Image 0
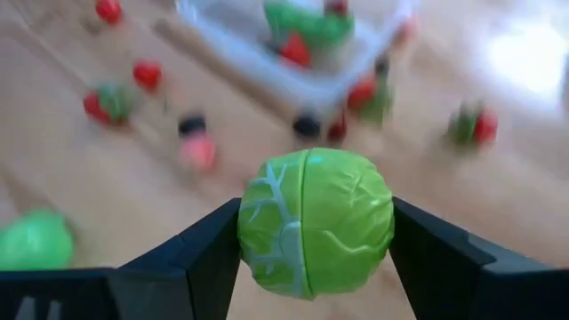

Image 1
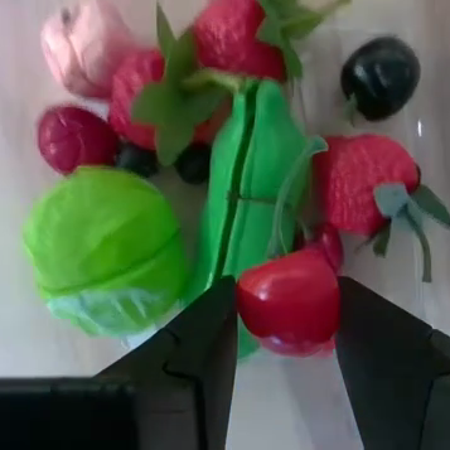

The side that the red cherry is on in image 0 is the left.
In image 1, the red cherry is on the left.
